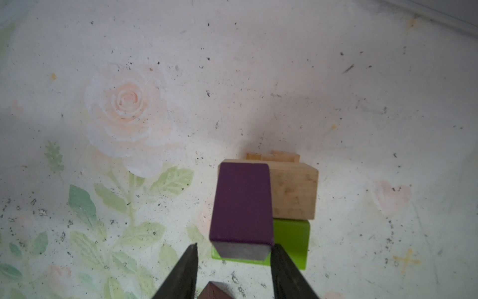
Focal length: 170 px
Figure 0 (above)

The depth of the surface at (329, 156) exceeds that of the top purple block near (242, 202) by 8 cm.
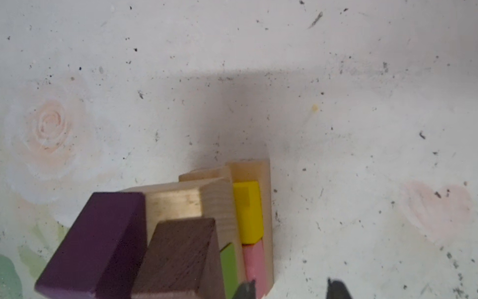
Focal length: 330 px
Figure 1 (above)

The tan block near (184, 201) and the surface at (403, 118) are 12 cm apart.
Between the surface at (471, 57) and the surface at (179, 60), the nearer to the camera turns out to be the surface at (471, 57).
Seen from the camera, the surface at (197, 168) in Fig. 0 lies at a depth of 18 cm.
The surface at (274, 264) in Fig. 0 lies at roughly 9 cm from the camera.
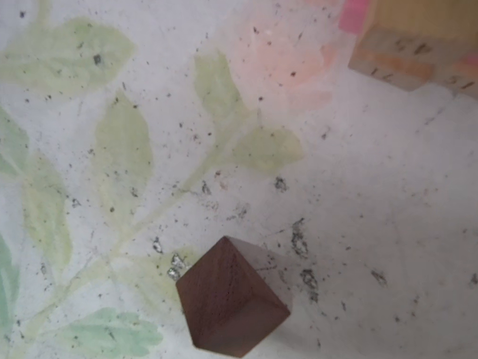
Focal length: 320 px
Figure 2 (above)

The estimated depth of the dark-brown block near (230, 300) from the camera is 11 cm.
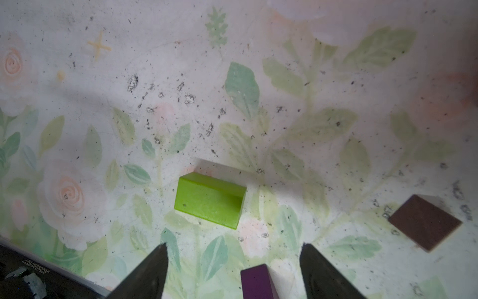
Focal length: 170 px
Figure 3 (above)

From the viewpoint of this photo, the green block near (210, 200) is 15 cm away.
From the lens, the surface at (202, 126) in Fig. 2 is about 13 cm away.
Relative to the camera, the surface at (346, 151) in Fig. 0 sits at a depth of 16 cm.
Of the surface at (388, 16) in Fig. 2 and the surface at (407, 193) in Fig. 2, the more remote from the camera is the surface at (407, 193) in Fig. 2.
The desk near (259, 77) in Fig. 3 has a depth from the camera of 16 cm.
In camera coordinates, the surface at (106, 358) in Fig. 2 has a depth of 14 cm.
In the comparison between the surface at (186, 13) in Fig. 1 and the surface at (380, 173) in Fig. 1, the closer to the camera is the surface at (380, 173) in Fig. 1.
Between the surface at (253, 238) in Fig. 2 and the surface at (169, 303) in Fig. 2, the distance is 4 cm.
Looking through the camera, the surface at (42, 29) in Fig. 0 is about 18 cm away.
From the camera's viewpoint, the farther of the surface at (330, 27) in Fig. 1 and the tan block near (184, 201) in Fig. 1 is the surface at (330, 27) in Fig. 1.
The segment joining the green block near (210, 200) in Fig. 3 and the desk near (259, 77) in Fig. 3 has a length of 12 cm.
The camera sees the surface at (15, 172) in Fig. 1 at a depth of 31 cm.
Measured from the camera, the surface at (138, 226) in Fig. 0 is 19 cm away.
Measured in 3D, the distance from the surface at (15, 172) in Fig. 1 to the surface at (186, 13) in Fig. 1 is 19 cm.
